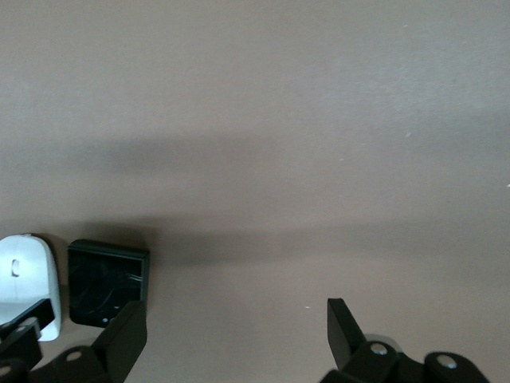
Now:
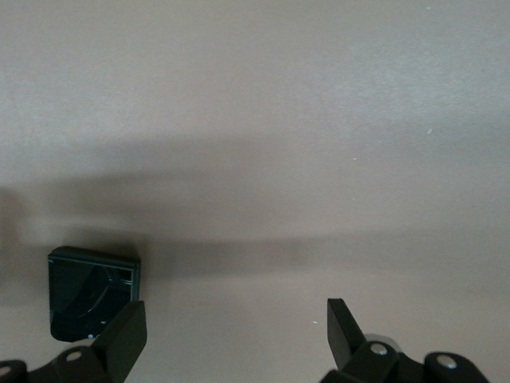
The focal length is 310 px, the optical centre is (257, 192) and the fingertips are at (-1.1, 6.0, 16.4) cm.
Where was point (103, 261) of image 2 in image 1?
[115, 252]
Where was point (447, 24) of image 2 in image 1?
[422, 40]
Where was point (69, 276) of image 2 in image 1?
[86, 265]
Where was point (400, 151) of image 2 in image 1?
[382, 152]
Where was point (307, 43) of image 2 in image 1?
[297, 57]
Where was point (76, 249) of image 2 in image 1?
[91, 241]
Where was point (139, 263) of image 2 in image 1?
[148, 254]
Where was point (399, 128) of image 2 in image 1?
[381, 132]
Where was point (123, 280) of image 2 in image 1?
[134, 270]
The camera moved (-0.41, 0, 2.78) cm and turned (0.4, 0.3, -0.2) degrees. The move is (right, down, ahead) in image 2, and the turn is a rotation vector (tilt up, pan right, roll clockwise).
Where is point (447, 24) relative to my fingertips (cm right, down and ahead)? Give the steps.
In image 1: (422, 40)
Lens distortion: small
Without the rotation = (422, 40) rotated by (-0.4, -0.3, 0.2) degrees = (420, 44)
Disparity in x = 420 − 447 = -27 px
Pixels from centre = 420 − 257 = 163 px
Depth = (focal length × move right − pixels from centre × move ahead) / disparity = (310 × (-0.41) − 163 × 2.78) / (-27) = (-127.1 − 453.14) / (-27) = -580.24 / (-27) = 21.5 cm
Right of the camera ≈ 13.4 cm
Down from the camera ≈ -11.8 cm
Offset = (right, down, depth) − fingertips = (13.4, -11.8, 21.5) − (-1.1, 6.0, 16.4) = (14.5, -17.8, 5.1) cm
If I closed now, would that point be between the fingertips? no
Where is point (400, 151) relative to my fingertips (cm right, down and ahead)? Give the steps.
In image 1: (382, 152)
Lens distortion: small
Without the rotation = (382, 152) rotated by (-0.4, -0.3, 0.2) degrees = (380, 155)
Disparity in x = 380 − 400 = -20 px
Pixels from centre = 380 − 257 = 123 px
Depth = (focal length × move right − pixels from centre × move ahead) / disparity = (310 × (-0.41) − 123 × 2.78) / (-20) = (-127.1 − 341.94) / (-20) = -469.04 / (-20) = 23.5 cm
Right of the camera = (x − centre x) × depth / focal length = (400 − 257) × 23.5 / 310 = 10.8 cm
Down from the camera = (y − centre y) × depth / focal length = (151 − 192) × 23.5 / 310 = -3.1 cm
Offset = (right, down, depth) − fingertips = (10.8, -3.1, 23.5) − (-1.1, 6.0, 16.4) = (11.9, -9.1, 7.1) cm
If I closed now, would that point be between the fingertips? no
